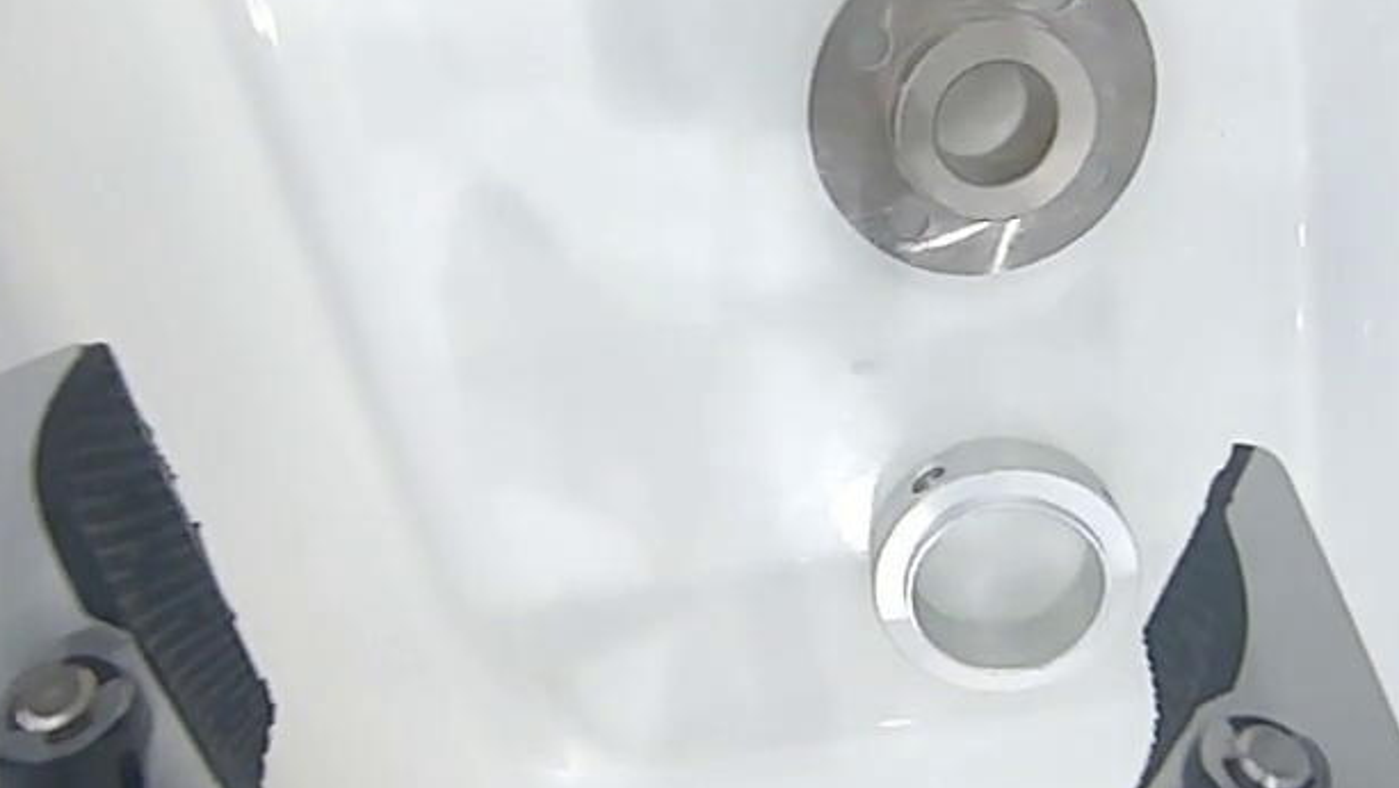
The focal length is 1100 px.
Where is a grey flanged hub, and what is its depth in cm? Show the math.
Position in the image: (989, 69)
Opposite edges: (811, 99), (1153, 99)
Size in pixels = 1153 − 811 = 342 px
True size ≈ 5.4 cm
Distance from the camera = focal length × true size ÷ size in pixels = 1100 × 5.4 ÷ 342 = 17.4 cm
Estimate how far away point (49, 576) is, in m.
0.084
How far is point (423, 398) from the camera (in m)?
0.218
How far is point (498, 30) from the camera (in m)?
0.189
